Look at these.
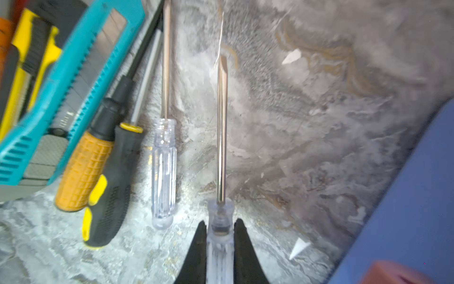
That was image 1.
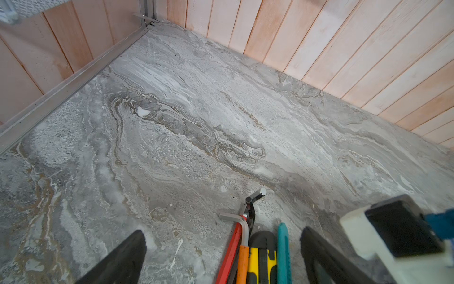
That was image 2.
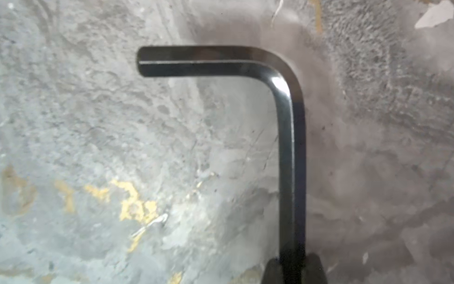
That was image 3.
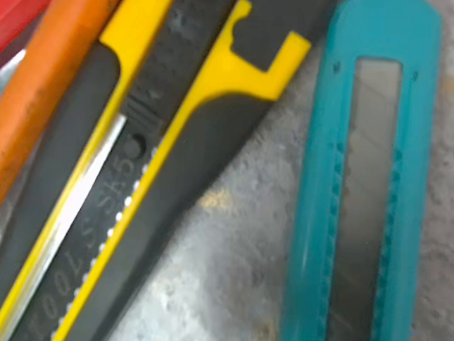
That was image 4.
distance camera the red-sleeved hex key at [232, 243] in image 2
~20.5 cm
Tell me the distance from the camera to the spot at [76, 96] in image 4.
~10.6 cm
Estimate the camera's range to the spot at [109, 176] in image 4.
~10.7 cm
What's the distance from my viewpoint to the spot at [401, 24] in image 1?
~10.0 cm
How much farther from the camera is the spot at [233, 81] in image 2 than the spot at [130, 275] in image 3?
25.7 cm
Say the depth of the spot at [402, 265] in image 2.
~10.5 cm
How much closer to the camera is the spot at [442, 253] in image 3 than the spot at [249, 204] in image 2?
12.4 cm
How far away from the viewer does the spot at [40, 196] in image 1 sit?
~13.3 cm
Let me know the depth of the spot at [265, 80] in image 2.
~42.5 cm
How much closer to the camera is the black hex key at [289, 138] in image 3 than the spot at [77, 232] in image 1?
3.6 cm
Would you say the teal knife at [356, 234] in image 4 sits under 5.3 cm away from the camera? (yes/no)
No
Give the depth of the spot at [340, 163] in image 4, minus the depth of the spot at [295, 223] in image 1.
-2.1 cm
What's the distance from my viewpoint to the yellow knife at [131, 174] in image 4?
~10.6 cm
